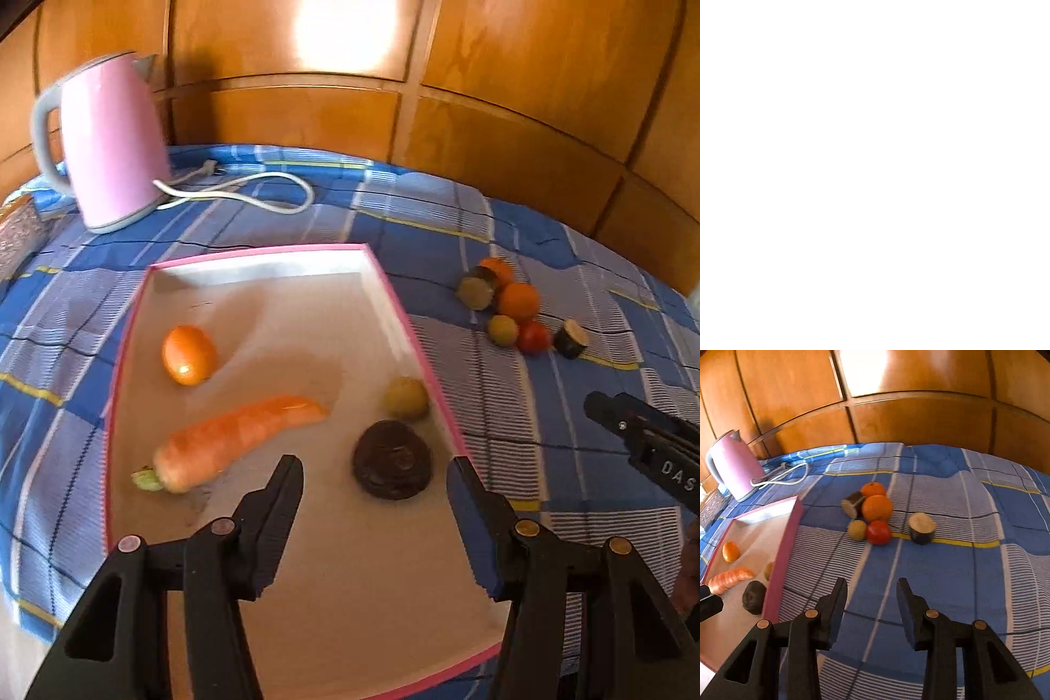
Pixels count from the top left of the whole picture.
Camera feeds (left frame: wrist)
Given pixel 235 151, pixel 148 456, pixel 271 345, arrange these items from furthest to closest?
1. pixel 235 151
2. pixel 271 345
3. pixel 148 456

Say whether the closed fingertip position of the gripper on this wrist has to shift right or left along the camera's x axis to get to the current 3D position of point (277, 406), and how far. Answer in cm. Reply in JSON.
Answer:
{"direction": "left", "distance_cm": 4.9}

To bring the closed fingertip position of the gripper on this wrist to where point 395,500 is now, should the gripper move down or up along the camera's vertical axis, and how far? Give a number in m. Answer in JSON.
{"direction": "down", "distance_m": 0.038}

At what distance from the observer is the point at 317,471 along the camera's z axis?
174 millimetres

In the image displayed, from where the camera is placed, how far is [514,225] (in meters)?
0.397

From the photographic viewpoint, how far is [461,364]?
243 mm

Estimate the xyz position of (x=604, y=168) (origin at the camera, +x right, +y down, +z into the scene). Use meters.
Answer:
(0.418, -0.321, 0.371)

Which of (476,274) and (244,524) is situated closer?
(244,524)

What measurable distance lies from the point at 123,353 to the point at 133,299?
0.102 meters

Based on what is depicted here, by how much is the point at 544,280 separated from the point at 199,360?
14.51 inches

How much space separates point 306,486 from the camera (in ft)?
0.551

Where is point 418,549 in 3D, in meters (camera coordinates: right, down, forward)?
(0.035, 0.105, 0.150)

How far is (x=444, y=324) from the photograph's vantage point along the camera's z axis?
0.271 metres

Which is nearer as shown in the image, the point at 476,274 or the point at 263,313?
the point at 263,313

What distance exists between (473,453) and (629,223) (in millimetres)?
593

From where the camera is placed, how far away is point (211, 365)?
0.193m

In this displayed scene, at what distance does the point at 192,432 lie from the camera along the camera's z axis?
149 mm

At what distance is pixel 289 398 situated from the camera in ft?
0.610

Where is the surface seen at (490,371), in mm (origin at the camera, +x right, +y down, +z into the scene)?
(109, 16, 241)

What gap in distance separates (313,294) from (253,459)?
0.470 ft

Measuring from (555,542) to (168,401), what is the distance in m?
0.212

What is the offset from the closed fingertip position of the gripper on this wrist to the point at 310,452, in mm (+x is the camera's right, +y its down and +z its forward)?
(-32, 13, 55)

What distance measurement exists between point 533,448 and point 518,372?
0.230ft

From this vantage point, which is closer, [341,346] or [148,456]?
[148,456]

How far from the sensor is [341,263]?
11.01 inches

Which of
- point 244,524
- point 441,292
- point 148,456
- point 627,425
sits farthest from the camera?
point 441,292

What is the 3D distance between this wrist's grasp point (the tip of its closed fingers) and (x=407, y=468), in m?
0.041
